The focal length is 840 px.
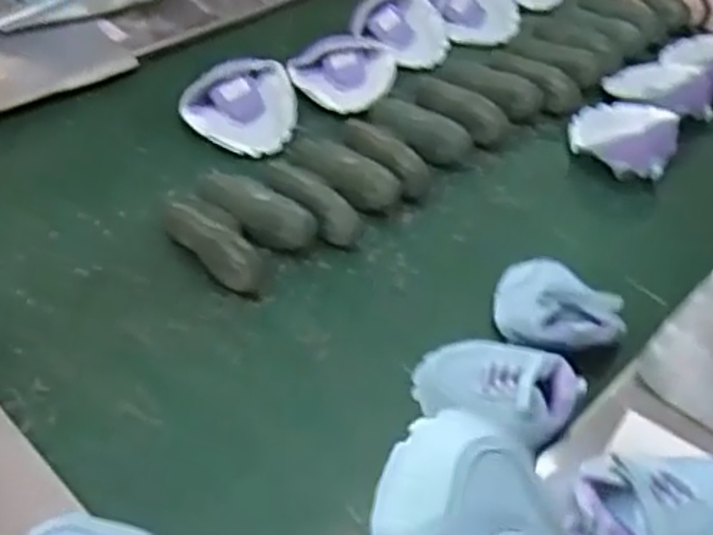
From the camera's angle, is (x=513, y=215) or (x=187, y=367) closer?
(x=187, y=367)

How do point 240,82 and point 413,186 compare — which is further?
point 240,82

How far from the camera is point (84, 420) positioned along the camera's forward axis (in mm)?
800

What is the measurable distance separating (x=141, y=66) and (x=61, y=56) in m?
0.108

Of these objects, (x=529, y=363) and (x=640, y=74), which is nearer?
(x=529, y=363)

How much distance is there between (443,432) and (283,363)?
45.6 centimetres

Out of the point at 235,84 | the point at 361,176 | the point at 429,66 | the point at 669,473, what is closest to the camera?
the point at 669,473

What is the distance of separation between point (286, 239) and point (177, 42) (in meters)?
0.443

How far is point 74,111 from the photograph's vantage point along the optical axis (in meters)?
1.119

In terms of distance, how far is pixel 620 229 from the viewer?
1067 millimetres

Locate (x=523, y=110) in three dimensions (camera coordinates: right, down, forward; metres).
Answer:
(0.238, -0.224, 1.191)

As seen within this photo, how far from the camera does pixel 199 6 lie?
1292 mm

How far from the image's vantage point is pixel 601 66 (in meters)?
1.302

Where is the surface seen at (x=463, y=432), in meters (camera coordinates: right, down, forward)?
(0.053, 0.081, 0.412)

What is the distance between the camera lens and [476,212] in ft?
3.473

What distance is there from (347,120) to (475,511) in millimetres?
822

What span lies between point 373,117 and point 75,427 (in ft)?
1.919

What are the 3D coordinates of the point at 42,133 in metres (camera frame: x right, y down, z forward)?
(-0.404, -0.173, 1.083)

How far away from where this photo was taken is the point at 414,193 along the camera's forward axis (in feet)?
3.350

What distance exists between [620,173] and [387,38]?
1.372 ft

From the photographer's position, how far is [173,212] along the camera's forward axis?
95.6 centimetres

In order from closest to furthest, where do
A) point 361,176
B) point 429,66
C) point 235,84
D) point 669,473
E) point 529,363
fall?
point 669,473 < point 529,363 < point 361,176 < point 235,84 < point 429,66

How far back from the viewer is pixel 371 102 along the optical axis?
115.9 cm
